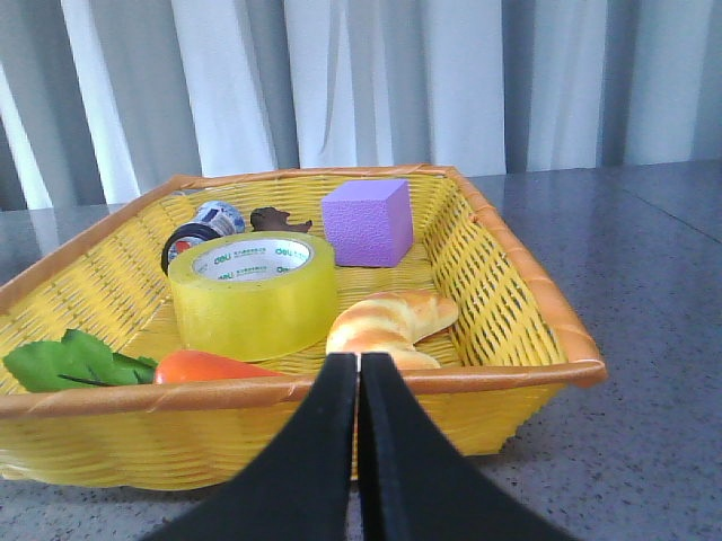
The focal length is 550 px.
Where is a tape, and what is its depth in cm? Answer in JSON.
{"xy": [254, 293], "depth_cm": 33.2}
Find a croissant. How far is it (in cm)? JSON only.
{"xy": [385, 321], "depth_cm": 30.4}
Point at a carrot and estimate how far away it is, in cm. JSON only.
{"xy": [184, 365], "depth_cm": 26.4}
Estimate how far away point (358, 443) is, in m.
0.101
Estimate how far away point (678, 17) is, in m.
0.686
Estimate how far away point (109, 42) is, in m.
0.707
